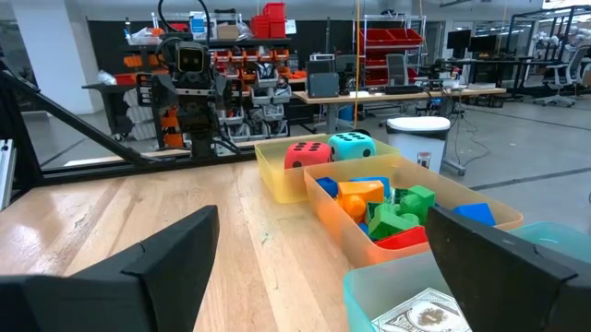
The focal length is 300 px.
- What is the depth value of the point at (x=214, y=239), in cm?
- 10 cm.
- How far is the point at (x=138, y=232) from the point at (x=108, y=179), in cm?
- 29 cm.
- Work out how far the point at (x=34, y=48) is from the camera's viewpoint. In cm, please.
- 404 cm.
- Between the point at (x=248, y=105) and the point at (x=108, y=179), what's closest to the camera?
- The point at (x=108, y=179).
